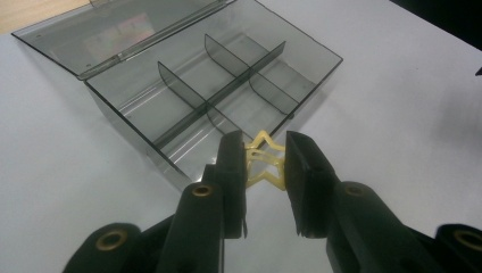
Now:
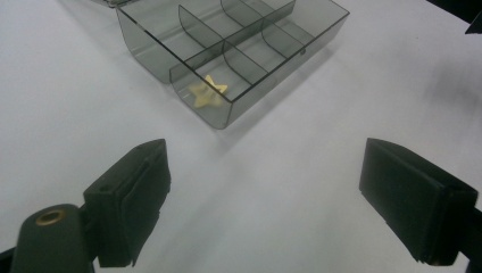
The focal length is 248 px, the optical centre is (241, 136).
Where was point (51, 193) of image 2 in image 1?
out of view
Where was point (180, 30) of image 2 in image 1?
[161, 84]
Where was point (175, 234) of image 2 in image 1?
out of view
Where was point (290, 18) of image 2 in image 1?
[281, 58]
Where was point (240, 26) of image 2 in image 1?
[227, 73]
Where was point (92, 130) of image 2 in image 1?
[65, 218]
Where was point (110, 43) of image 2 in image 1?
[86, 108]
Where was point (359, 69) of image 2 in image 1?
[357, 112]
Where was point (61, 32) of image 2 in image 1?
[34, 99]
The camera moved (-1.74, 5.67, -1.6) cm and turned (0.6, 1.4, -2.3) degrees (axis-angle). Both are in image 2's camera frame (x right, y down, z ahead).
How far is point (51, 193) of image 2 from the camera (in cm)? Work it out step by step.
In image 1: out of view, so can't triangulate
Depth by eye: about 15.1 cm
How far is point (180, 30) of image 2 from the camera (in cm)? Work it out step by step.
In image 1: (161, 84)
Lens distortion: small
Without the rotation = (161, 84) rotated by (-0.6, -1.4, 2.3) degrees = (157, 83)
Disparity in y = 83 - 30 = 53 px
Pixels from centre = 83 - 136 = -53 px
Depth = (focal length * move down - pixels from centre * move ahead) / disparity = (248 * 5.67 - (-53) * (-1.6)) / 53 = (1406.16 - 84.8) / 53 = 1321.36 / 53 = 24.9 cm
